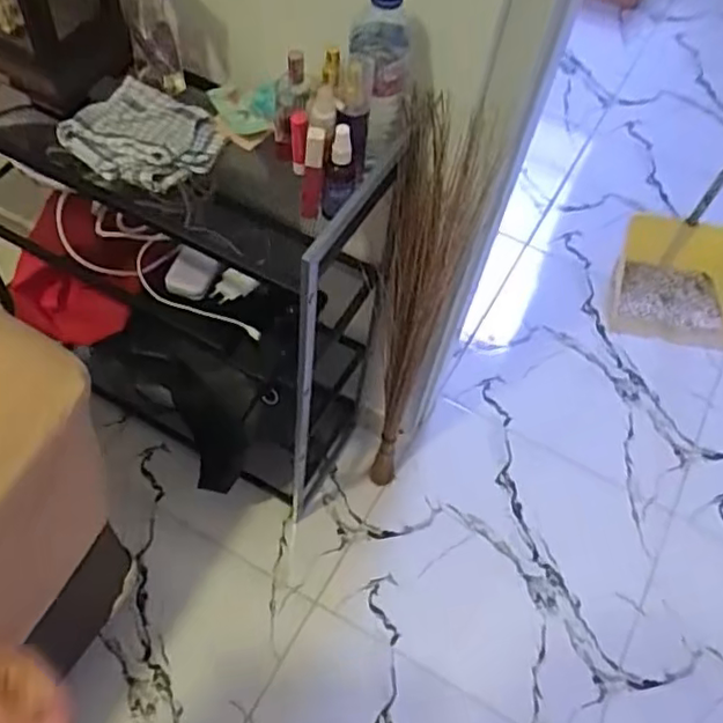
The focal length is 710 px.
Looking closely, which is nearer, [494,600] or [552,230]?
[494,600]

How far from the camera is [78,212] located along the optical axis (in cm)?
99.9

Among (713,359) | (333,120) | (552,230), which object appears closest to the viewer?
(333,120)

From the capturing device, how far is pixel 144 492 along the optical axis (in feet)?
4.231

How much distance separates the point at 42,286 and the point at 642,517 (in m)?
1.140

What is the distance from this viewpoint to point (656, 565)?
4.317 ft

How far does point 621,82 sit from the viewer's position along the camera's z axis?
208.1 cm

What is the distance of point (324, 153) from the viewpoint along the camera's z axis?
2.419 feet

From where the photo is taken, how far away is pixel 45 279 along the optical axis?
1.049m

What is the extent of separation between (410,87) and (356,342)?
1.544 feet

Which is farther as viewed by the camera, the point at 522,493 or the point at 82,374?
the point at 522,493

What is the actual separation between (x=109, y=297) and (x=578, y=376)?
0.973 m

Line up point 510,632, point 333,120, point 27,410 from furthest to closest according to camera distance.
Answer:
1. point 510,632
2. point 27,410
3. point 333,120

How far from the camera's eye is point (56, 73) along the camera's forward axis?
83.1cm

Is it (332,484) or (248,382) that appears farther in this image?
(332,484)

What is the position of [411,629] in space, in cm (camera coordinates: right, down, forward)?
(8.3, 46.4, 121.5)

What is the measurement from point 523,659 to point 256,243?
0.817 m

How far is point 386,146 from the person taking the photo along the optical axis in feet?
2.732

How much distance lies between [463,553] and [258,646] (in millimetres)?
399

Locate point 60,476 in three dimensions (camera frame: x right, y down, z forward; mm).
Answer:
(-367, 139, 838)

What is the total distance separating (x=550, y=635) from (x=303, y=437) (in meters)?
0.593

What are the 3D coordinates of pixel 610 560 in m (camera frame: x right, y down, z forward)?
(0.454, 0.367, 1.317)

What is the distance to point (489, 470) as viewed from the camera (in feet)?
4.547
